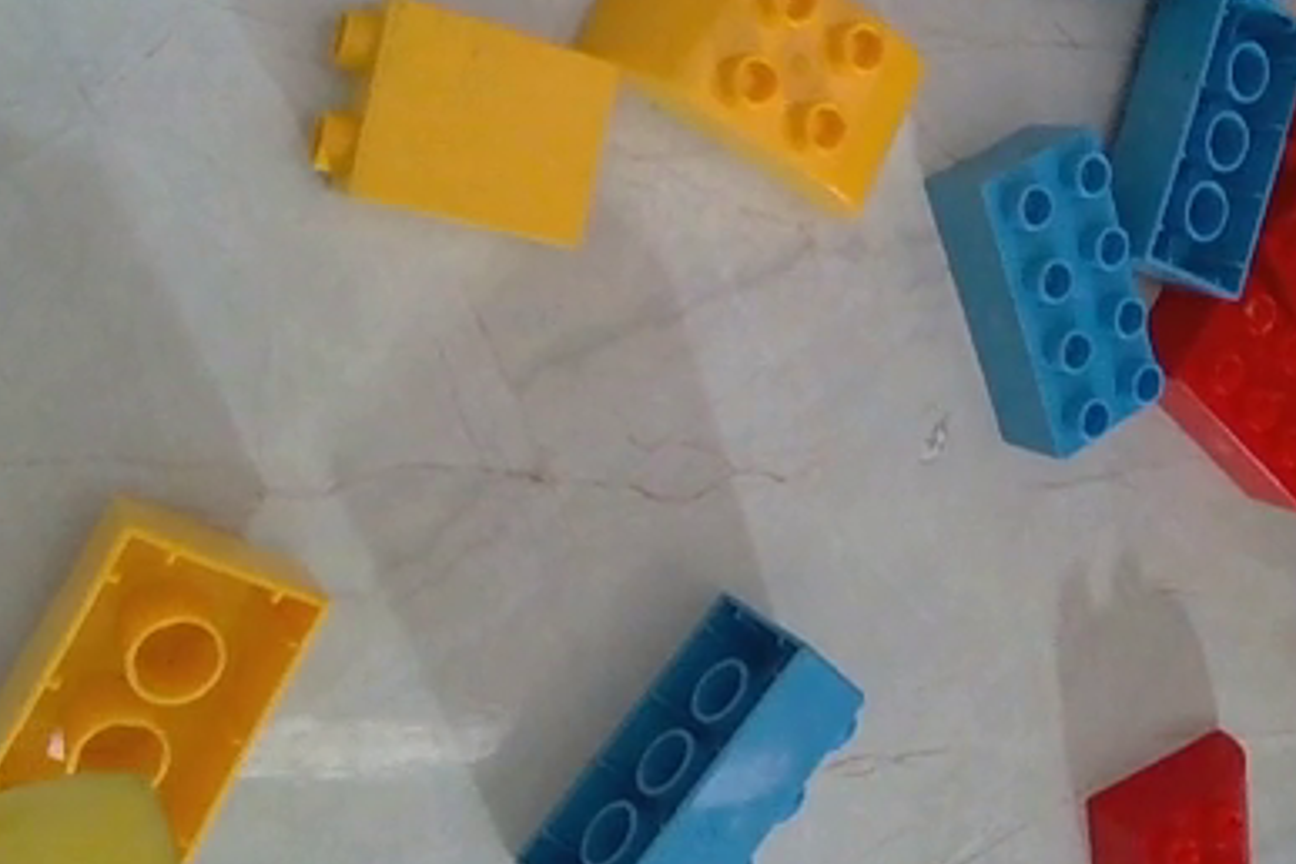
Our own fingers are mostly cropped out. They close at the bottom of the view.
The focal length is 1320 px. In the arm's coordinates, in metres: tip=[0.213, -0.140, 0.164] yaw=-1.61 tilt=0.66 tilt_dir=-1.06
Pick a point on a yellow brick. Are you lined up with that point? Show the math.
Yellow brick: pixel (142, 658)
Spot straight below the gripper: (322, 466)
Error right in the image ≈ -0.031 m
Error up in the image ≈ -0.021 m
Image right, in the arm's axes = (cos(yaw), sin(yaw)) = (cos(-1.61), sin(-1.61)) = (-0.039, -0.999)
Image up, in the arm's axes = (-sin(yaw), cos(yaw)) = (0.999, -0.039)
Move = error right × image right + error up × image up = -0.031 × (-0.039, -0.999) + (-0.021) × (0.999, -0.039) = (-0.020, 0.032) m
Target = tip + move = (0.213, -0.140) + (-0.020, 0.032) = (0.193, -0.108) m
Length of the move = √((-0.020)² + 0.032²) = 0.038 m
Lined up (within 0.02 m)? 0.038 ≥ 0.02, so no
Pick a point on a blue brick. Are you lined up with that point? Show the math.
Blue brick: pixel (688, 792)
Spot straight below the gripper: (322, 466)
Error right in the image ≈ 0.053 m
Error up in the image ≈ -0.062 m
Image right, in the arm's axes = (cos(yaw), sin(yaw)) = (cos(-1.61), sin(-1.61)) = (-0.039, -0.999)
Image up, in the arm's axes = (-sin(yaw), cos(yaw)) = (0.999, -0.039)
Move = error right × image right + error up × image up = 0.053 × (-0.039, -0.999) + (-0.062) × (0.999, -0.039) = (-0.064, -0.051) m
Target = tip + move = (0.213, -0.140) + (-0.064, -0.051) = (0.149, -0.191) m
Length of the move = √((-0.064)² + (-0.051)²) = 0.082 m
Lined up (within 0.02 m)? 0.082 ≥ 0.02, so no
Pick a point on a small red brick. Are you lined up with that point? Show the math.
Small red brick: pixel (1167, 832)
Spot straight below the gripper: (322, 466)
Error right in the image ≈ 0.182 m
Error up in the image ≈ -0.110 m
Image right, in the arm's axes = (cos(yaw), sin(yaw)) = (cos(-1.61), sin(-1.61)) = (-0.039, -0.999)
Image up, in the arm's axes = (-sin(yaw), cos(yaw)) = (0.999, -0.039)
Move = error right × image right + error up × image up = 0.182 × (-0.039, -0.999) + (-0.110) × (0.999, -0.039) = (-0.117, -0.178) m
Target = tip + move = (0.213, -0.140) + (-0.117, -0.178) = (0.096, -0.318) m
Length of the move = √((-0.117)² + (-0.178)²) = 0.213 m
Lined up (within 0.02 m)? 0.213 ≥ 0.02, so no
